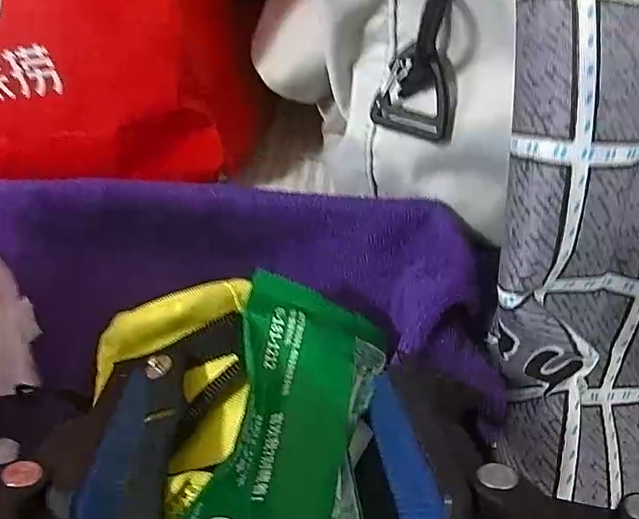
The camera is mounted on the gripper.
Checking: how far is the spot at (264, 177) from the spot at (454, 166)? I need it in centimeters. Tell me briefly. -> Best guess: 11.5 cm.
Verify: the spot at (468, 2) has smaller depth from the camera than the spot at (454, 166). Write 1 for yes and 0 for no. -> 1
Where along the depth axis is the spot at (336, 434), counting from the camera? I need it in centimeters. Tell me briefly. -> 14.1 cm, roughly.
